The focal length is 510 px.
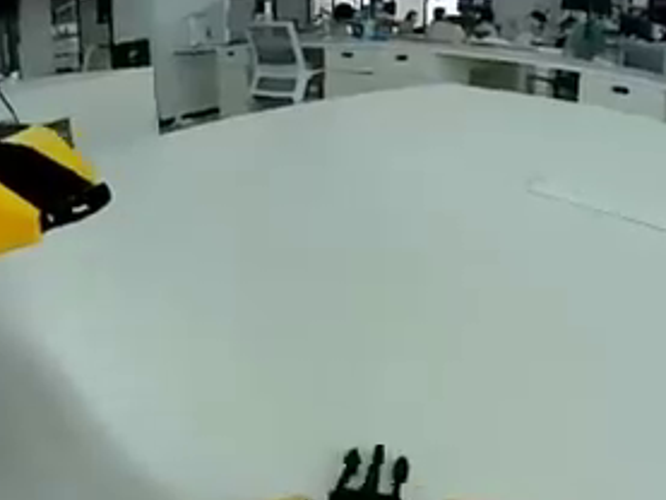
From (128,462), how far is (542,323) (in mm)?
186

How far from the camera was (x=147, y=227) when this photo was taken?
13.52 inches

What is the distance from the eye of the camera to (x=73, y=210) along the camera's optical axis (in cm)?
14.7

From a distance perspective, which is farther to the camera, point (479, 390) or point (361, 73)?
point (361, 73)

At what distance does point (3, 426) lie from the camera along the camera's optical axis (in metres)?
0.172

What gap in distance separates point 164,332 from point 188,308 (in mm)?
21

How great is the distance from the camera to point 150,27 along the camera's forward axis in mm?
4023

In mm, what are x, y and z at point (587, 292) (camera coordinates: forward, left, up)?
(242, -133, -20)

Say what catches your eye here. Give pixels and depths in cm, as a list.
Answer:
- table [578, 340]: 20.7 cm

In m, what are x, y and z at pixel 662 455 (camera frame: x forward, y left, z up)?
(0.142, -0.116, -0.072)

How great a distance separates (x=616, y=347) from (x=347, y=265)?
146mm

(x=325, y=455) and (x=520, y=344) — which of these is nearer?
(x=325, y=455)

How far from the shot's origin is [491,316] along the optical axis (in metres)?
0.228

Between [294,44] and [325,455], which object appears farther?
[294,44]

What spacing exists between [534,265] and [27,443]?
0.878 ft

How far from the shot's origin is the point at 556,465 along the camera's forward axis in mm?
146

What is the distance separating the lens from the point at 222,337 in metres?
0.223

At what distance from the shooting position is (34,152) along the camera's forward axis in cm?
15.2
